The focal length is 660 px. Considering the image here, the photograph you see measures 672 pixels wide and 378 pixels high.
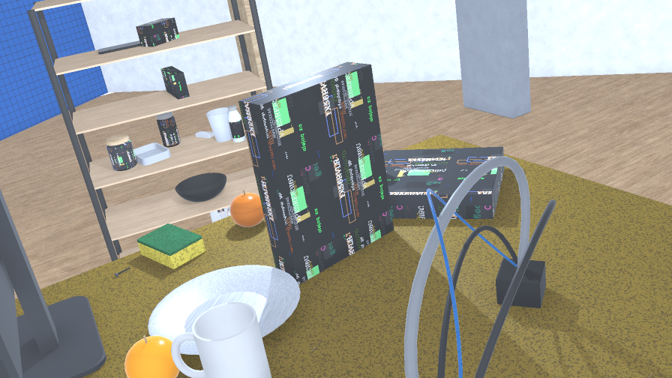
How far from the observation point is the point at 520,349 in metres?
0.786

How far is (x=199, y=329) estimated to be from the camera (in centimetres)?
78.0

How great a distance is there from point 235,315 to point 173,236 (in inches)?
15.19

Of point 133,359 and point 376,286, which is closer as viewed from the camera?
point 133,359

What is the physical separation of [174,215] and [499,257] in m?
1.586

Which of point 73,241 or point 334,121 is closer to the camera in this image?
point 334,121

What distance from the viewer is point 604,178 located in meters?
2.515

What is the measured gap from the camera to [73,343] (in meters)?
0.930

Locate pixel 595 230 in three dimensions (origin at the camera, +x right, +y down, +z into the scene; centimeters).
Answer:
(39.9, 6.4, 100.7)

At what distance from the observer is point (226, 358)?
2.433 feet

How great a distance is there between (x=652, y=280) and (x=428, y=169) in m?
0.449

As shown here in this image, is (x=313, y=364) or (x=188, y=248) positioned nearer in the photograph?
(x=313, y=364)

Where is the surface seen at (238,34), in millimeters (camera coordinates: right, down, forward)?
(-322, -509, 2157)

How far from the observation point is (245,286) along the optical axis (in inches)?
39.58

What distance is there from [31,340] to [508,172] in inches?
34.03

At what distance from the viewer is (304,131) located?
0.941 meters

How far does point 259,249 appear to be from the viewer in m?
1.124
